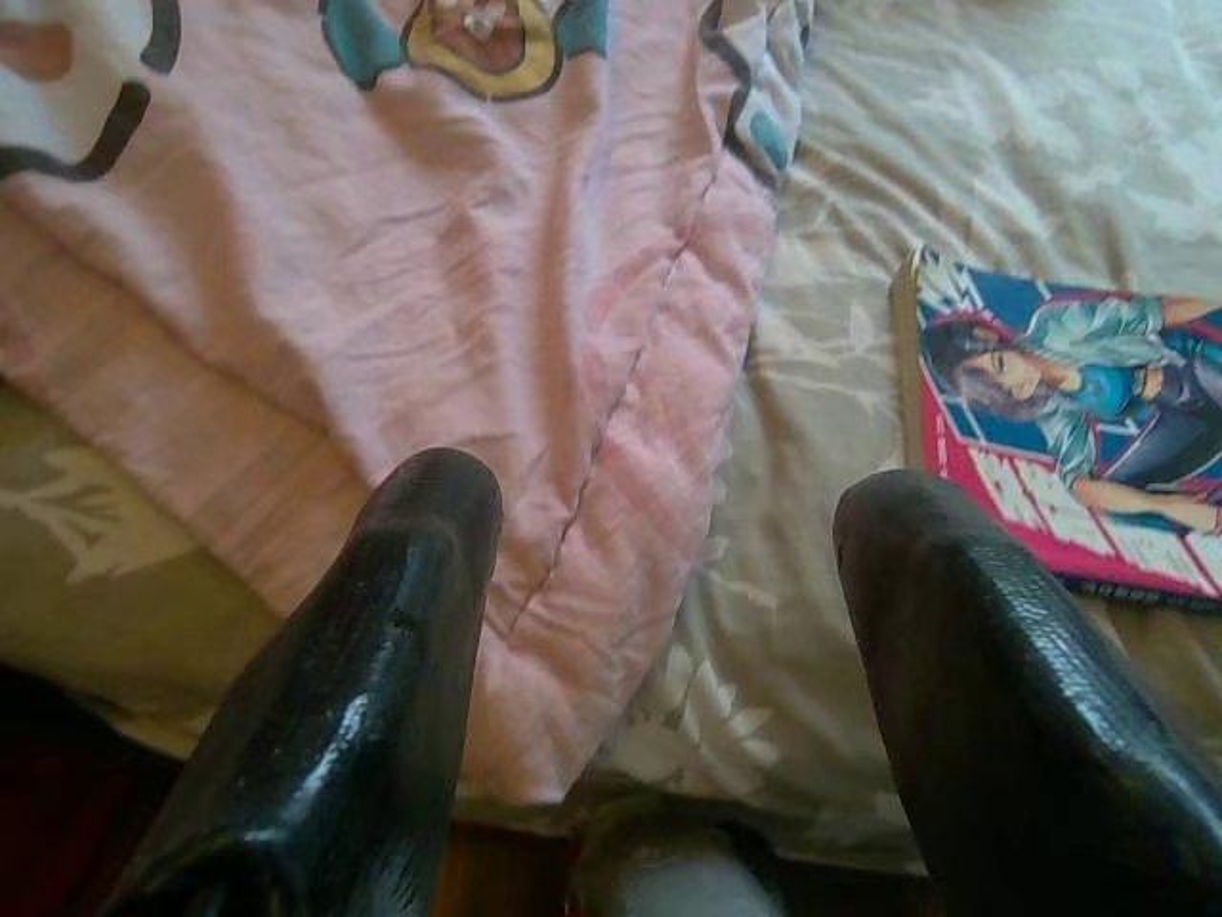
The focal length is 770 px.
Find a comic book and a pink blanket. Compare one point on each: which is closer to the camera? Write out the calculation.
Comic book: pixel (1066, 402), depth ~ 33.0 cm
Pink blanket: pixel (325, 243), depth ~ 29.0 cm
Compare the depths: 29.0 < 33.0
Closer: pink blanket
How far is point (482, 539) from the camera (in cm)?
9.4
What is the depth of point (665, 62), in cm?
37.5
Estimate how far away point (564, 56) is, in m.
0.359
